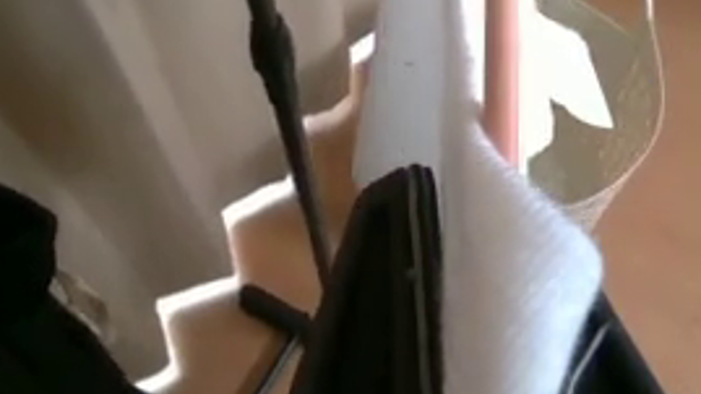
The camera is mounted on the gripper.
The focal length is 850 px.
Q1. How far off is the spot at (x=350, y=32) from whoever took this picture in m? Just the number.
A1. 1.31

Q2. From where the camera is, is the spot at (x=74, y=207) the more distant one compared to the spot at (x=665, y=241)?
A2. no

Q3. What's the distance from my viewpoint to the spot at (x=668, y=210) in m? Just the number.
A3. 1.42

